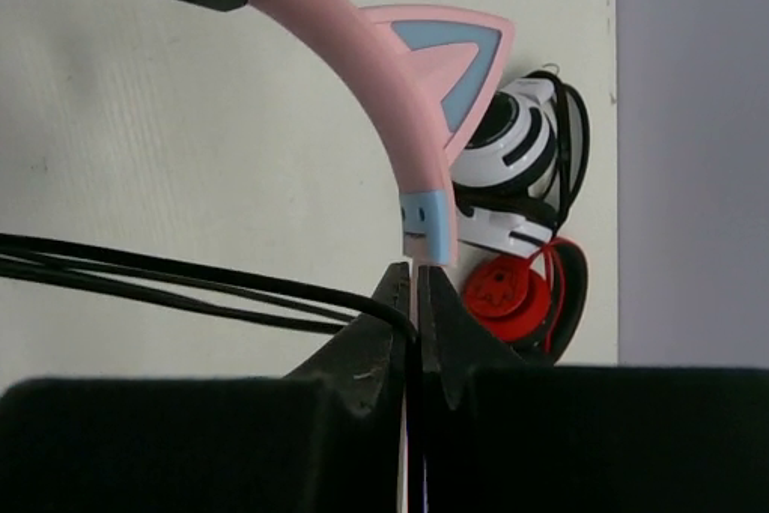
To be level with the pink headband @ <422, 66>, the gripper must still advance 0.06 m.
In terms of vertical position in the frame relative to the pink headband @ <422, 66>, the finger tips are further down.
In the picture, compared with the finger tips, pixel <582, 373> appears lower.
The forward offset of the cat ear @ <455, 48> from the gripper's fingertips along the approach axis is 0.07 m.
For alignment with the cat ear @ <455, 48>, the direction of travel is right.
